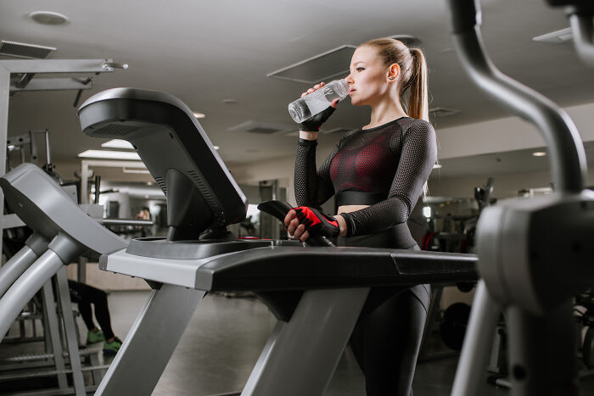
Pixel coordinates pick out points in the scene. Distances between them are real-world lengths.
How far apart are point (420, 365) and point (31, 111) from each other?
5.47 metres

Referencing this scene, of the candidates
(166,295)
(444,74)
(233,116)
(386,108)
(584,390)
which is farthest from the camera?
(233,116)

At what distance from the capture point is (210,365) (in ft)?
12.8

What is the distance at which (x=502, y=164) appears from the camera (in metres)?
8.51

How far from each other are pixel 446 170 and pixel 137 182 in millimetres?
6196

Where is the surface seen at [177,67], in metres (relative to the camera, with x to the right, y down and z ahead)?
(-1.07, -1.18, 4.95)

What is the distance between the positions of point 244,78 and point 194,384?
2.98 meters

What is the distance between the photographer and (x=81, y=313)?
425 centimetres

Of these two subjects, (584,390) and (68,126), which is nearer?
(584,390)

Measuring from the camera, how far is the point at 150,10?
3650mm

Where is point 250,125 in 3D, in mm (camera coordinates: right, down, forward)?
(-618, -975, 7348)

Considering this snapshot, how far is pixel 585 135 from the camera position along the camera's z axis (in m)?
6.11

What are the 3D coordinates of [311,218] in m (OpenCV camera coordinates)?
(0.03, 0.03, 0.94)

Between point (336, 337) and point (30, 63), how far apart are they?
287 centimetres

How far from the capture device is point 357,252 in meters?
0.79

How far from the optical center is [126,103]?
0.91m

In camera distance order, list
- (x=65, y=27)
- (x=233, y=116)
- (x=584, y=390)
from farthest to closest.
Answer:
(x=233, y=116) → (x=65, y=27) → (x=584, y=390)

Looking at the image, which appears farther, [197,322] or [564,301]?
[197,322]

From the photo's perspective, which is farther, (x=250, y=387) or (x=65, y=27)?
(x=65, y=27)

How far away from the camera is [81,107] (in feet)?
3.27

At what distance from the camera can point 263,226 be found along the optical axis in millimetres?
10578

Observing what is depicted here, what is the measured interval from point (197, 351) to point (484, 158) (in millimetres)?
5211

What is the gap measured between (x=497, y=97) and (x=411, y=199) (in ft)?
2.24
